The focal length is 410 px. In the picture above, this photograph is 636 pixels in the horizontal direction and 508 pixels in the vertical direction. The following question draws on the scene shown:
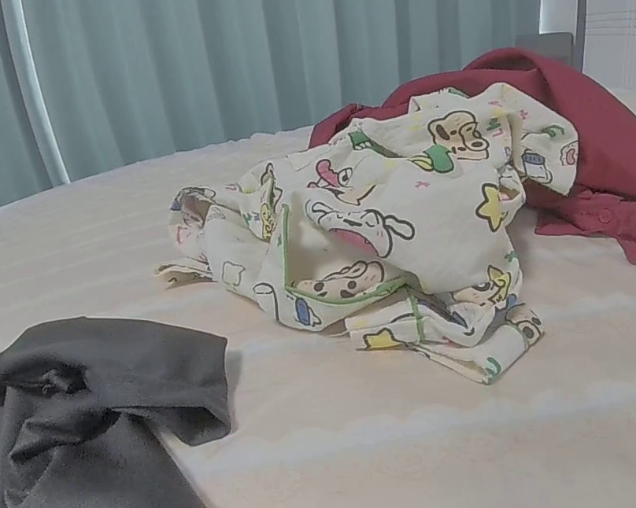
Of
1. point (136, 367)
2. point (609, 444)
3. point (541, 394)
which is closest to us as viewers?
point (609, 444)

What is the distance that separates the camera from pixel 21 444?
162 mm

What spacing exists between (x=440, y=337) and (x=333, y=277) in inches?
2.76

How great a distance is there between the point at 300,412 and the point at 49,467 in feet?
0.39

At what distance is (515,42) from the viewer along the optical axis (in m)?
1.42

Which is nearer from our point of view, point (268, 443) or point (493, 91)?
point (268, 443)

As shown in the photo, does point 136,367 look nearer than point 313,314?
Yes

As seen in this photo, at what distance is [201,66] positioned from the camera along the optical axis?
1401mm

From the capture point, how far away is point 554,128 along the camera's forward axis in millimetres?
304

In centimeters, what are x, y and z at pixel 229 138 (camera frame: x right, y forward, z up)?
(-31.7, 150.3, 41.9)

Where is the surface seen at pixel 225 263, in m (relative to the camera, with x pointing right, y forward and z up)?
(-0.062, 0.278, -0.005)

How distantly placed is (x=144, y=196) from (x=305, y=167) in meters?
0.47

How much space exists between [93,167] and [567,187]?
1634mm

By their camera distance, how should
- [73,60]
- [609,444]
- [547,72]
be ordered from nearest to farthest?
[609,444]
[547,72]
[73,60]

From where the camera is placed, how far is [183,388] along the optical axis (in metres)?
0.18

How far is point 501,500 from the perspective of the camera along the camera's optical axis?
117 millimetres

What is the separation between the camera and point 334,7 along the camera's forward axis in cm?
133.8

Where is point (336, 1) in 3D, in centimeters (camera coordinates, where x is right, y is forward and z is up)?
(3.7, 133.2, 85.2)

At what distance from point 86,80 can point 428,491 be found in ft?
5.58

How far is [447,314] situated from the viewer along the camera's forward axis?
0.20 m

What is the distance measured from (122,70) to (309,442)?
1590mm

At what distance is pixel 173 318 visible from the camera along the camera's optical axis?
28.1cm

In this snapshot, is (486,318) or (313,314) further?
(313,314)
